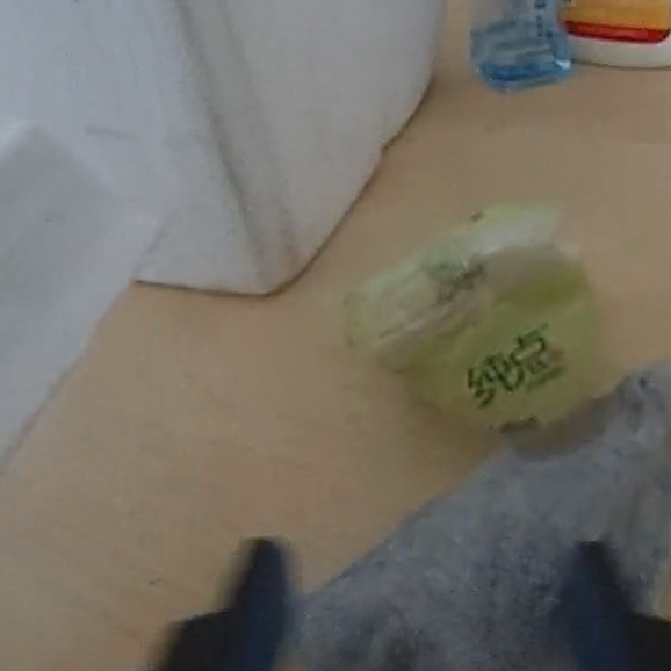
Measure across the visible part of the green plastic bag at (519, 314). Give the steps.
True span ~ 4.6 cm
Opposite edges: (407, 380), (585, 276)
Span in pixels = sqrt((585 - 407)**2 + (380 - 276)**2) = 206 px
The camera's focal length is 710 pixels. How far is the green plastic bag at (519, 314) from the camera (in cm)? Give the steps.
Distance from the camera = focal length * true span / span in pixels = 710 * 4.6 / 206 = 15.9 cm
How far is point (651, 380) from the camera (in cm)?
16.0
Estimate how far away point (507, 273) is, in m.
0.15
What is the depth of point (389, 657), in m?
0.13
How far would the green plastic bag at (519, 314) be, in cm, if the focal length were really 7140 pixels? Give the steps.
Distance from the camera = focal length * true span / span in pixels = 7140 * 4.6 / 206 = 159.4 cm
